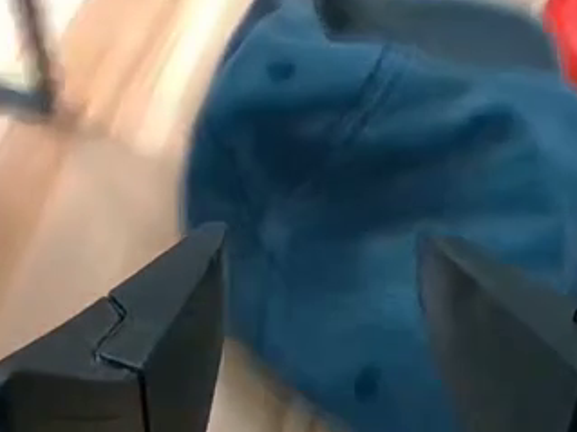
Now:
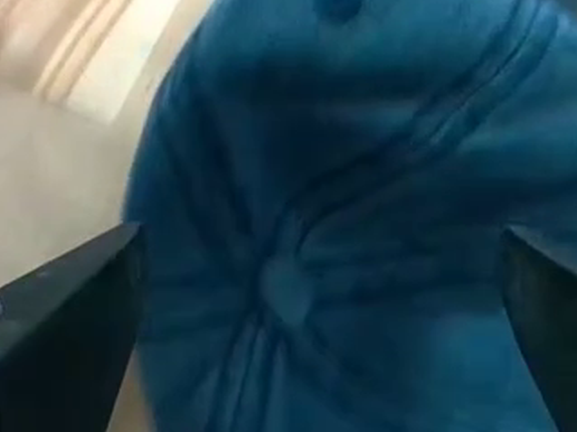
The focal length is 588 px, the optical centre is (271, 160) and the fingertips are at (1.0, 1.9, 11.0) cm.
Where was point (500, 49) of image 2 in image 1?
[374, 81]
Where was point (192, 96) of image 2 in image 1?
[208, 134]
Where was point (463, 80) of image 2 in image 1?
[356, 100]
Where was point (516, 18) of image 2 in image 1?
[382, 63]
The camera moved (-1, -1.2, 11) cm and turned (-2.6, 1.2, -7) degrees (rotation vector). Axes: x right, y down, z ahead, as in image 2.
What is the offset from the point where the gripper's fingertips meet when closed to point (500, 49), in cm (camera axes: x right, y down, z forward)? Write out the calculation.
Same point in image 1: (374, 81)
Lens distortion: small
Without the rotation = (374, 81) rotated by (2.6, -1.2, 7) degrees = (373, 67)
Disparity in x = 373 - 500 = -127 px
Pixels from centre = 373 - 271 = 102 px
Depth = (focal length * move right - pixels from centre * move ahead) / disparity = (588 * (-1) - 102 * 11) / (-127) = (-588 - 1122) / (-127) = -1710 / (-127) = 13.5 cm
Right of the camera = (x - centre x) * depth / focal length = (500 - 271) * 13.5 / 588 = 5.3 cm
Down from the camera = (y - centre y) * depth / focal length = (49 - 160) * 13.5 / 588 = -2.5 cm
From the fingertips = (right, down, depth) - fingertips = (5.3, -2.5, 13.5) - (1.0, 1.9, 11.0) = (4.3, -4.4, 2.5) cm
Is that point where the fingertips would close? no
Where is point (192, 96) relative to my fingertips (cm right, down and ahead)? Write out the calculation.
Same point in image 1: (208, 134)
Lens distortion: small, but there's too little parallax to triangulate reliably
Depth ≈ 13.5 cm
Right of the camera = (x - centre x) * depth / focal length = (192 - 271) * 13.5 / 588 = -1.8 cm
Down from the camera = (y - centre y) * depth / focal length = (96 - 160) * 13.5 / 588 = -1.5 cm
From the fingertips = (right, down, depth) - fingertips = (-1.8, -1.5, 13.5) - (1.0, 1.9, 11.0) = (-2.8, -3.4, 2.5) cm
Is that point where the fingertips would close? no
